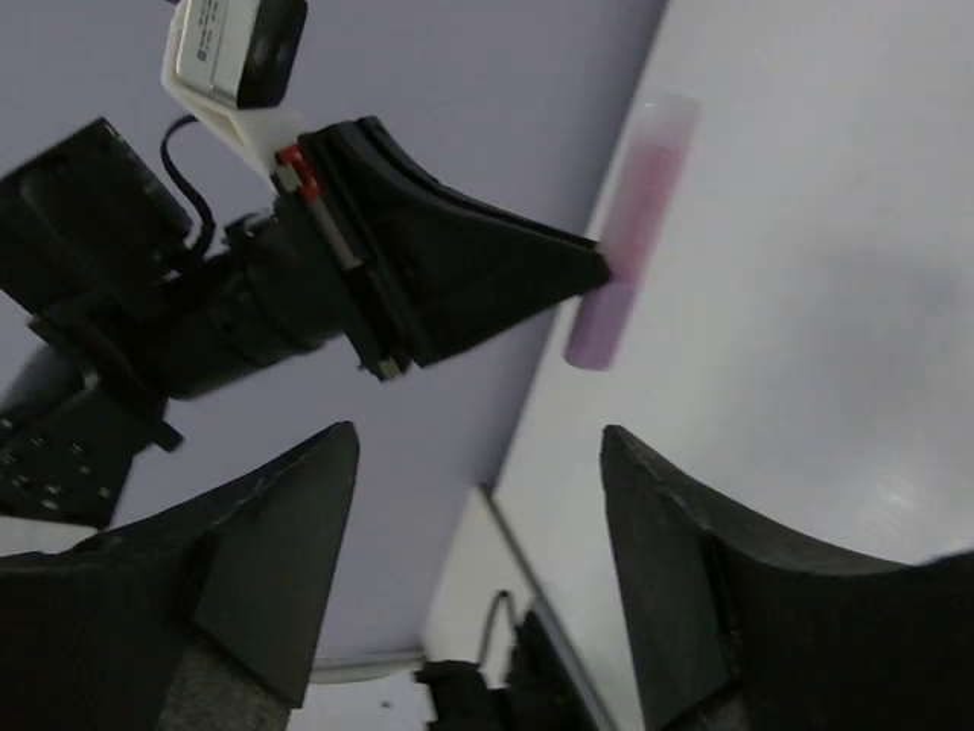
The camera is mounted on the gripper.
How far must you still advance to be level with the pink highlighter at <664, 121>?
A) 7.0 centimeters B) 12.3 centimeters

B) 12.3 centimeters

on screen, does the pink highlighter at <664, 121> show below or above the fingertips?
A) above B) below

A) above

